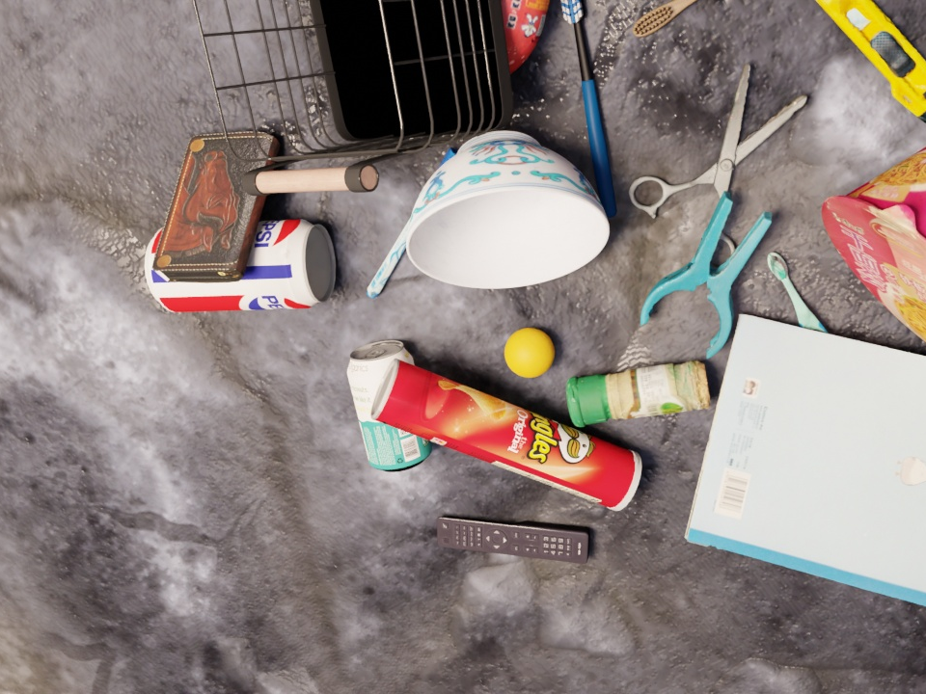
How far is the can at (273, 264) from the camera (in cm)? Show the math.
Edge pixels: (143, 270), (336, 263)
True size across the view ≈ 15.4 cm
Size in pixels = √((336 − 143)² + (270 − 263)²) = 193 px
Focal length ≈ 890 px
Depth = focal length × true size / size in pixels = 890 × 15.4 / 193 = 71.0 cm
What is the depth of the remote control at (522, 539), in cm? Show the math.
Edge pixels: (436, 530), (589, 546)
True size across the view ≈ 13.6 cm
Size in pixels = √((589 − 436)² + (546 − 530)²) = 154 px
Depth = focal length × true size / size in pixels = 890 × 13.6 / 154 = 78.6 cm
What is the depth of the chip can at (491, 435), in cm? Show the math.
Edge pixels: (380, 386), (637, 488)
True size across the view ≈ 22.0 cm
Size in pixels = √((637 − 380)² + (488 − 386)²) = 277 px
Depth = focal length × true size / size in pixels = 890 × 22.0 / 277 = 70.7 cm
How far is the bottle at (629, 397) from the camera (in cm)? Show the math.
Edge pixels: (566, 403), (707, 383)
True size across the view ≈ 11.4 cm
Size in pixels = √((707 − 566)² + (403 − 383)²) = 142 px
Depth = focal length × true size / size in pixels = 890 × 11.4 / 142 = 71.5 cm
